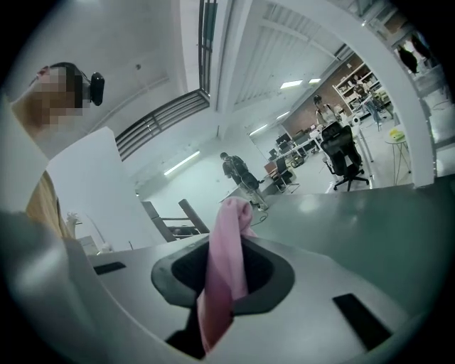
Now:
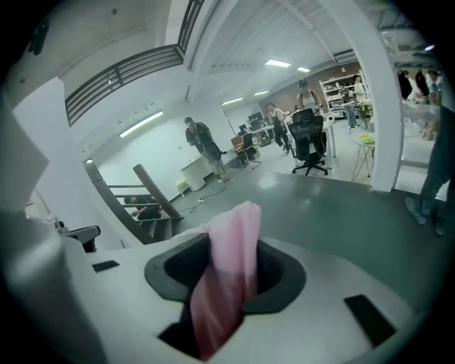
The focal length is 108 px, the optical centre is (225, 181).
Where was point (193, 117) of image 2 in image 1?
[227, 152]
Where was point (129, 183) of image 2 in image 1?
[175, 216]
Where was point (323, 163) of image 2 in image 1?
[362, 172]
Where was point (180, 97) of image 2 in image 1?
[212, 135]
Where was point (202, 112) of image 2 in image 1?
[234, 146]
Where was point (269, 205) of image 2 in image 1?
[315, 230]
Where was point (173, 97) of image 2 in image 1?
[206, 136]
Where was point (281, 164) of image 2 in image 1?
[320, 182]
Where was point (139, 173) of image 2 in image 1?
[184, 207]
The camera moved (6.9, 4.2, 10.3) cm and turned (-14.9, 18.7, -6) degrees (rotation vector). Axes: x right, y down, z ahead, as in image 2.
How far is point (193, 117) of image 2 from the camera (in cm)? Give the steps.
Same point in image 1: (227, 152)
Lens distortion: too large to triangulate
Depth ≈ 320.5 cm
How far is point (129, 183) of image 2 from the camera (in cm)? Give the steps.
Same point in image 1: (175, 216)
Lens distortion: too large to triangulate
Depth ≈ 257.9 cm
